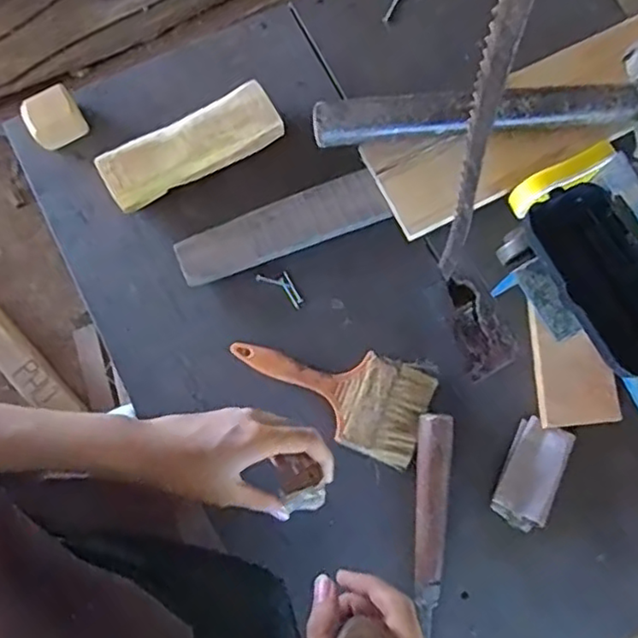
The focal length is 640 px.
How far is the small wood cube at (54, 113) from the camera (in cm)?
62.8
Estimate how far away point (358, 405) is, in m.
0.587
